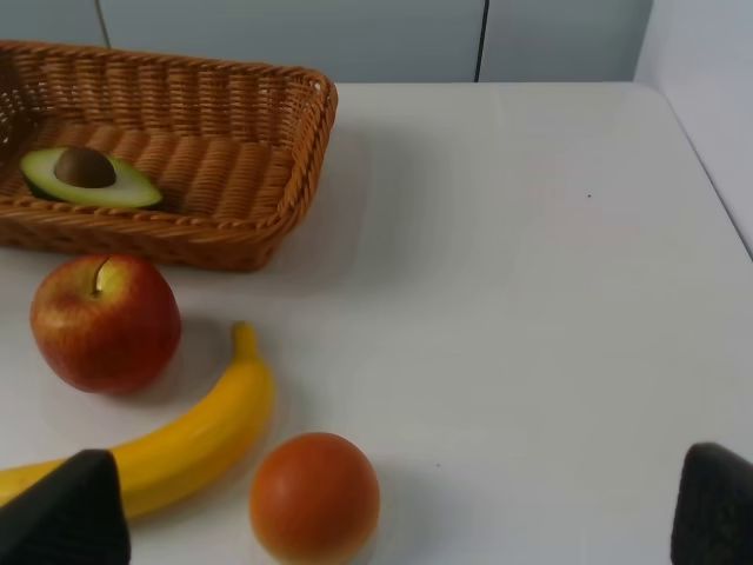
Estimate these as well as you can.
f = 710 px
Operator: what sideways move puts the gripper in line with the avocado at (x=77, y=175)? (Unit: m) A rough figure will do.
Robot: 0.20 m to the left
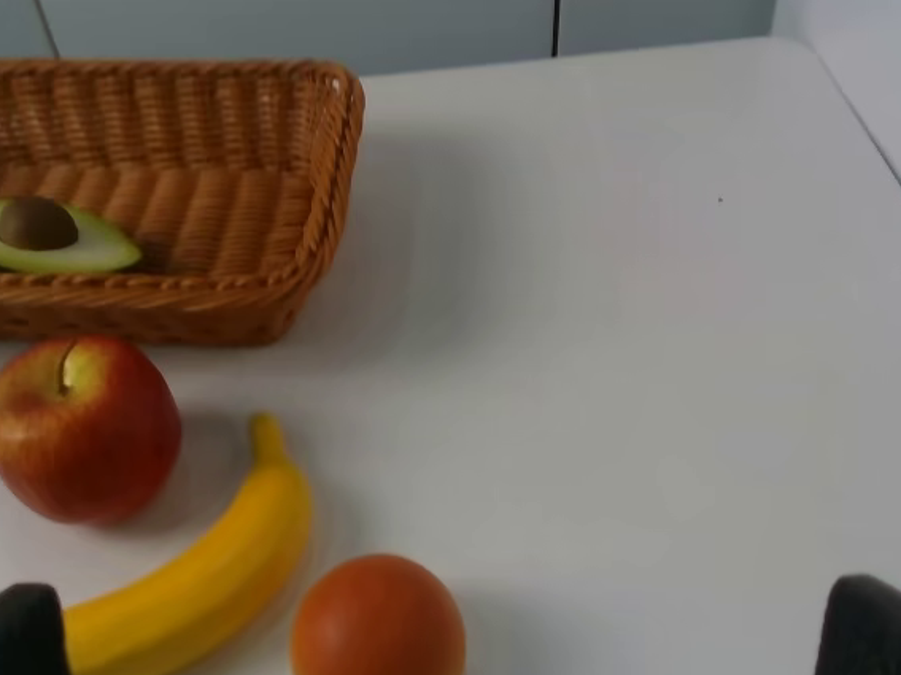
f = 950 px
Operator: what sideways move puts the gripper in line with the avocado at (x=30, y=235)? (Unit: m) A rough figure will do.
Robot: 0.19 m to the left
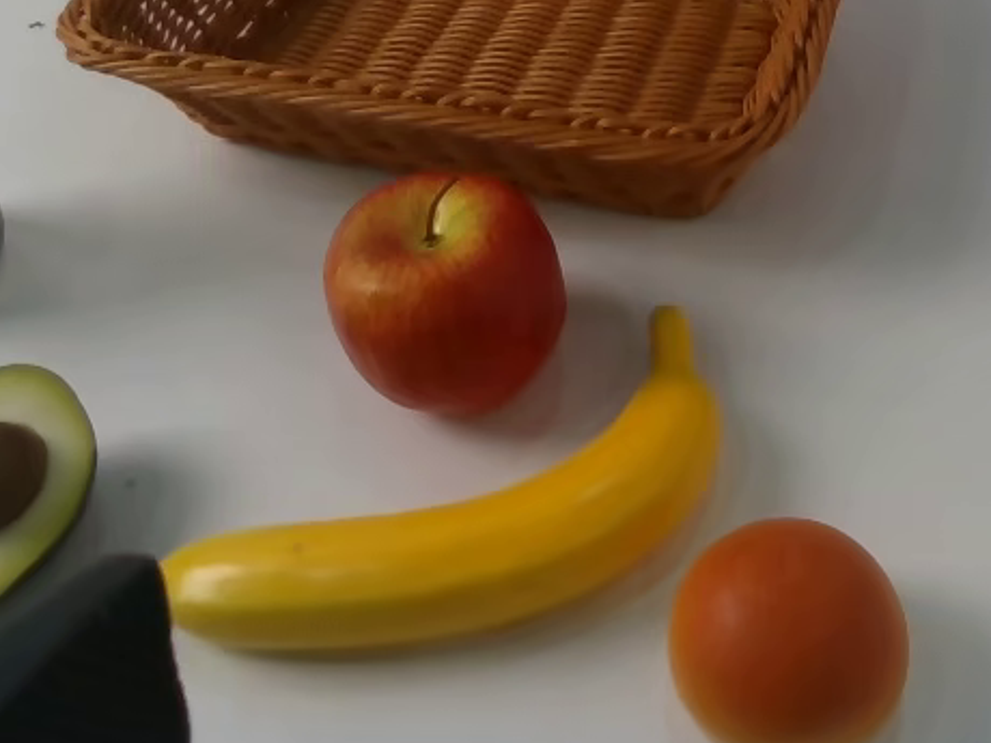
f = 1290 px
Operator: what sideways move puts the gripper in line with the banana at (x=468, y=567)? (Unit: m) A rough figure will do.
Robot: 0.05 m to the left
